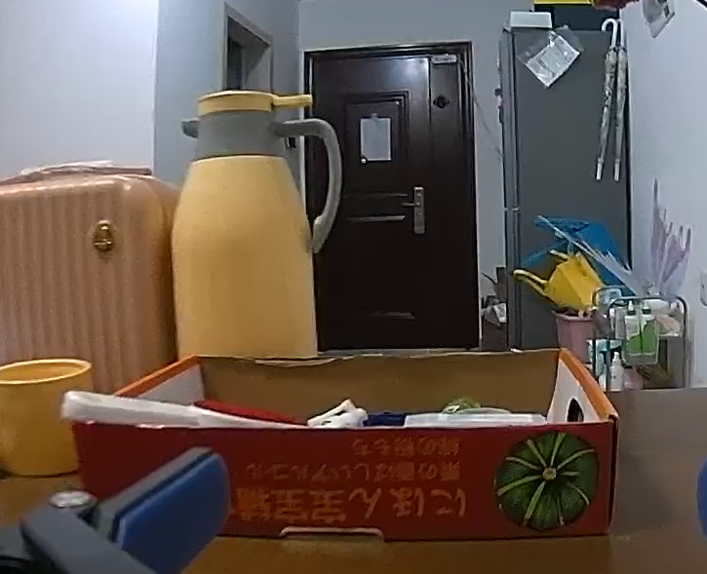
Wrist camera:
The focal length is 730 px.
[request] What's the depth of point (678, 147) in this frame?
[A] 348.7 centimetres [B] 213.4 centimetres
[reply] [B]
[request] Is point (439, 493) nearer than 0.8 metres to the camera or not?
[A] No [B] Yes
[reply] [B]
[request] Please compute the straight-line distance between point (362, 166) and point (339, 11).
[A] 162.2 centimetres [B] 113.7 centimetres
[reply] [B]
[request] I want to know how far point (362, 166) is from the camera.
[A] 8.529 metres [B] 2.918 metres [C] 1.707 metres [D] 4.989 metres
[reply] [D]
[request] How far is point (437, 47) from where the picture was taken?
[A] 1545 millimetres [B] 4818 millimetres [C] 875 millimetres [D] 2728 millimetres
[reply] [B]
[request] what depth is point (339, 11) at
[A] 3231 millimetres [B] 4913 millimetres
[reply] [B]
